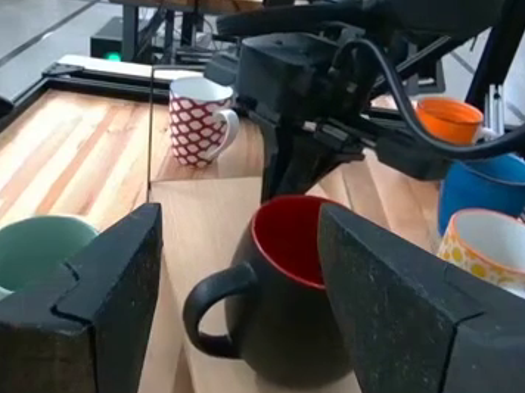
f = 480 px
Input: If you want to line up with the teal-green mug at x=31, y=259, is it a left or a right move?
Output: left
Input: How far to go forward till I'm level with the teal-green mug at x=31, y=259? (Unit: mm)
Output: 233
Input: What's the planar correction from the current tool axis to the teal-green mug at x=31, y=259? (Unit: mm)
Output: 150 left, 166 down
